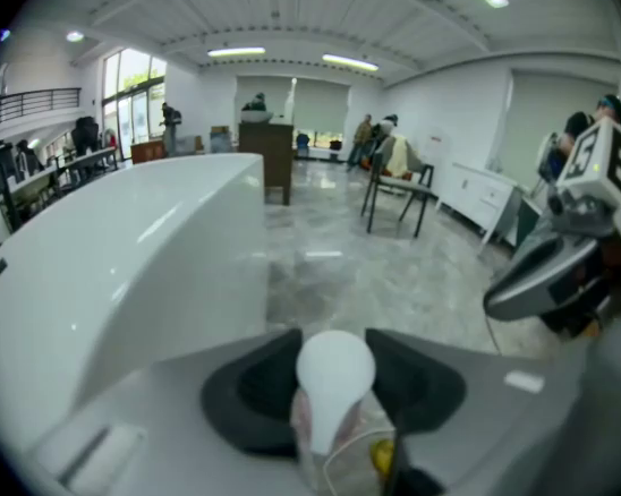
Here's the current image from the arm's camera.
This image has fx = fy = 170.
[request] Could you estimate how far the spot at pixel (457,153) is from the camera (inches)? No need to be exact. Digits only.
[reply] 78
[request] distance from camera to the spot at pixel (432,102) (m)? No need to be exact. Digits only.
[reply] 2.21
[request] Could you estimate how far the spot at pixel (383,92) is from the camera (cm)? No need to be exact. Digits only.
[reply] 362
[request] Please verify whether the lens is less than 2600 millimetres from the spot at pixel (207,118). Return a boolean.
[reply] False
